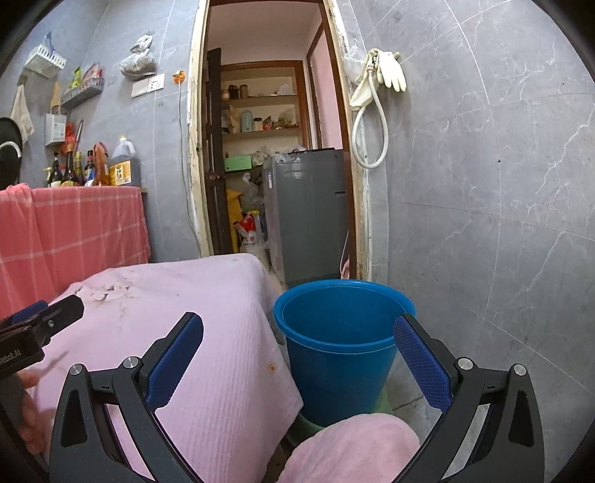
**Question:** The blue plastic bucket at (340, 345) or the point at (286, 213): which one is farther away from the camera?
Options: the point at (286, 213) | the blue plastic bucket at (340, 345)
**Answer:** the point at (286, 213)

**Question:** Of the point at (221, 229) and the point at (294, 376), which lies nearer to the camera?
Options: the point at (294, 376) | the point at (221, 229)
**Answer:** the point at (294, 376)

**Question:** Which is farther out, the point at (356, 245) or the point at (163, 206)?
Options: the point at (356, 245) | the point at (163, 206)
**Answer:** the point at (356, 245)

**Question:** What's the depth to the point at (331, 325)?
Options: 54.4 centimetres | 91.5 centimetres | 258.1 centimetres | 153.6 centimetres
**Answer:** 54.4 centimetres

